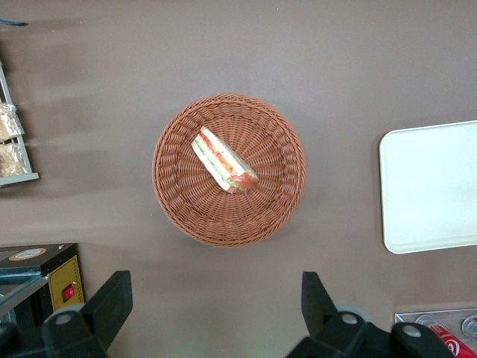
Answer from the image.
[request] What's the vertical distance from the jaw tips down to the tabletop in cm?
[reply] The fingertips are 44.6 cm off the tabletop.
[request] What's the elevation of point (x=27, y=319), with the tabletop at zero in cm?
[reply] Relative to the tabletop, the height of point (x=27, y=319) is 14.4 cm.
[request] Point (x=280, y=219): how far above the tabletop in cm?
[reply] Point (x=280, y=219) is 5.1 cm above the tabletop.
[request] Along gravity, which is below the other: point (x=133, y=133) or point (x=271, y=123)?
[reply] Of point (x=133, y=133) and point (x=271, y=123), point (x=133, y=133) is lower.
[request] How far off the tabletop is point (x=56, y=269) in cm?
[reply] Measured up from the tabletop, point (x=56, y=269) is at 8.6 cm.
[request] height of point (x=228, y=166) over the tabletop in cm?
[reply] Relative to the tabletop, the height of point (x=228, y=166) is 11.5 cm.
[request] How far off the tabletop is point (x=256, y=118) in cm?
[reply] Relative to the tabletop, the height of point (x=256, y=118) is 2.6 cm.
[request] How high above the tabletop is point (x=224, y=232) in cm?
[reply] Measured up from the tabletop, point (x=224, y=232) is at 3.0 cm.
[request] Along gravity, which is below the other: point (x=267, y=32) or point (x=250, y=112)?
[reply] The one that's lower is point (x=267, y=32).
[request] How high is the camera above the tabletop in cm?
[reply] The camera is 60.0 cm above the tabletop.
